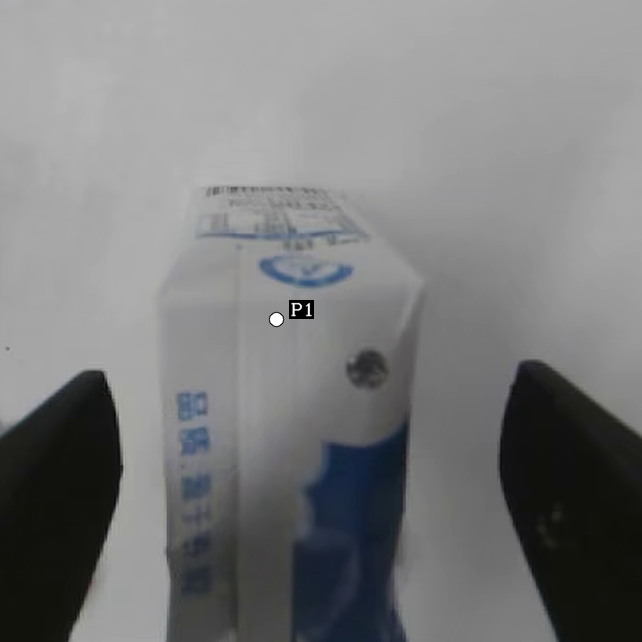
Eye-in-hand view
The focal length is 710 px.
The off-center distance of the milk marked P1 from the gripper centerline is 0.6 centimetres to the left.
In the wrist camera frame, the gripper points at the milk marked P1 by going up.
